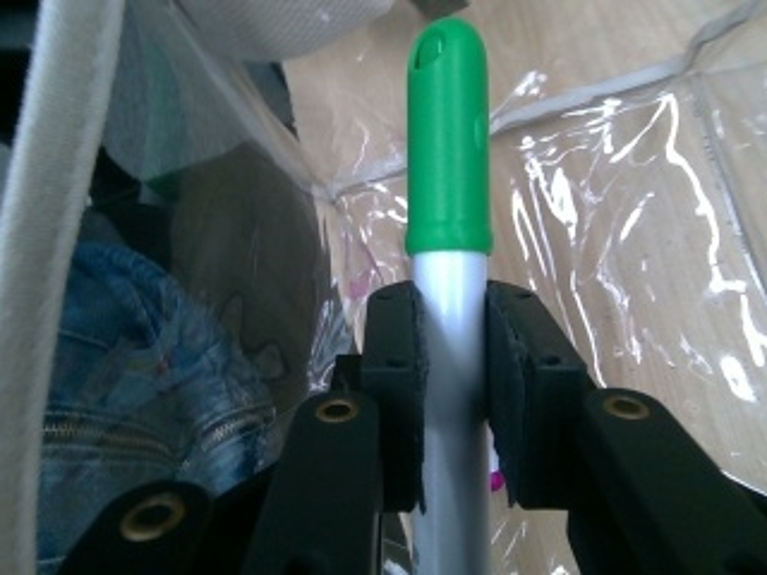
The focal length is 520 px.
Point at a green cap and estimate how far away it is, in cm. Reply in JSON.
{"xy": [449, 132], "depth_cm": 10.7}
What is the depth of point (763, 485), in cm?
23.9
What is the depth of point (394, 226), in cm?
27.7
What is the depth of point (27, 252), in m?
0.076
